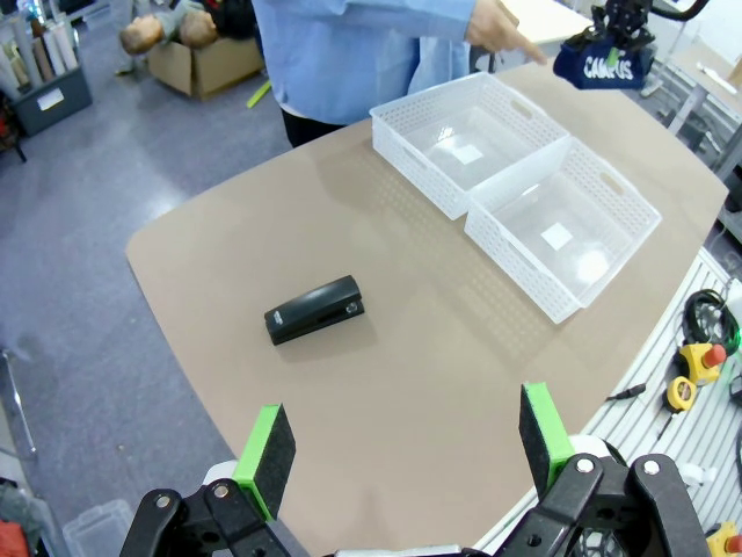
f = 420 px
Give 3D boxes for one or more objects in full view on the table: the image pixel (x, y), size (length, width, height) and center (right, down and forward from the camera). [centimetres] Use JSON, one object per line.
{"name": "black stapler", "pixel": [336, 301], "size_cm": [11.4, 3.5, 5.1], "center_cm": [-6.7, 4.2, 49.1]}

